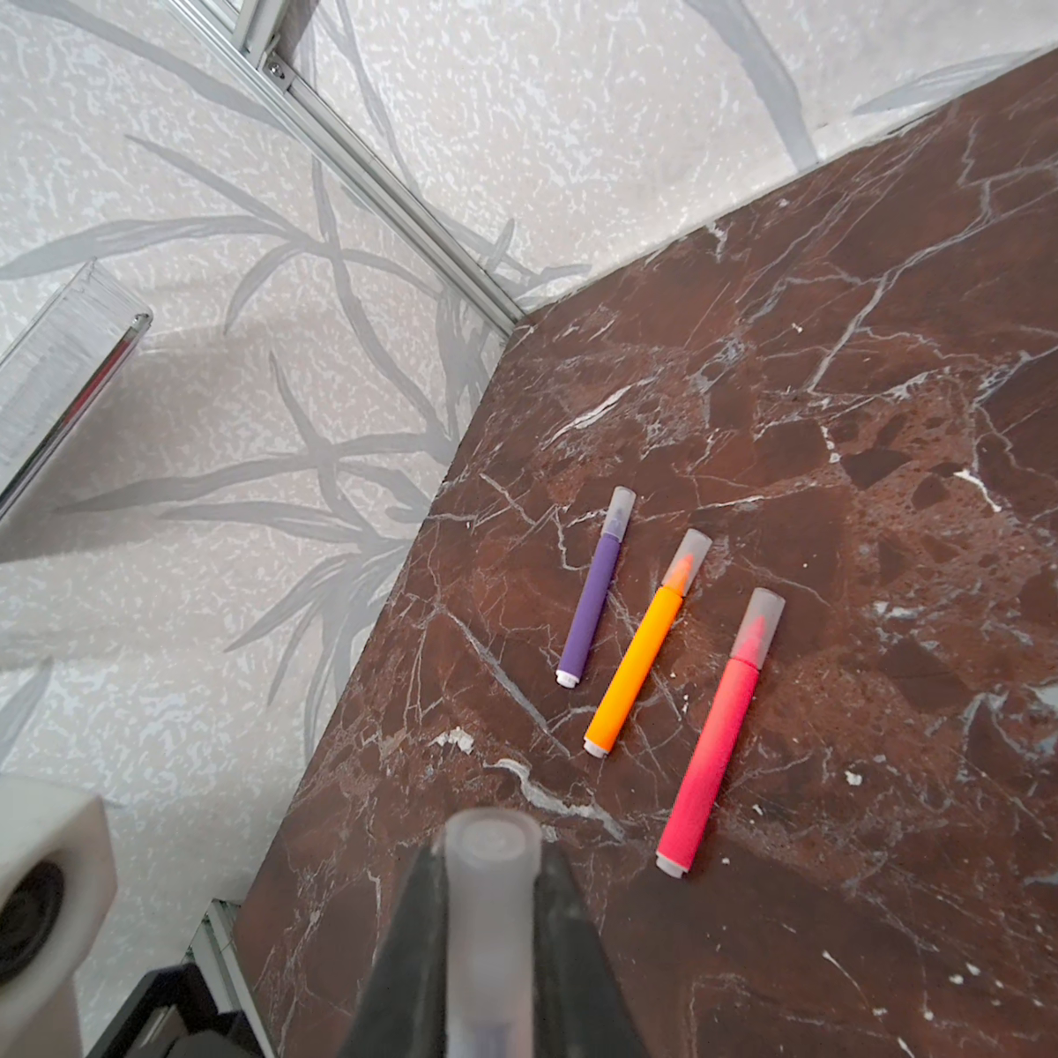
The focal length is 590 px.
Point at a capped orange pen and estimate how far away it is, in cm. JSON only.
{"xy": [643, 650], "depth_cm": 34.2}
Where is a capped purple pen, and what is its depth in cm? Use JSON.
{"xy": [594, 597], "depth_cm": 39.5}
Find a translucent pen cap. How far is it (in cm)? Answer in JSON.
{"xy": [488, 839], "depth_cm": 8.8}
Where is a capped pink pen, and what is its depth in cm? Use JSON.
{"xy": [722, 733], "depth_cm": 28.3}
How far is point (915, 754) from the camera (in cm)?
23.2
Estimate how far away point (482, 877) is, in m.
0.083
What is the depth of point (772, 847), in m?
0.253
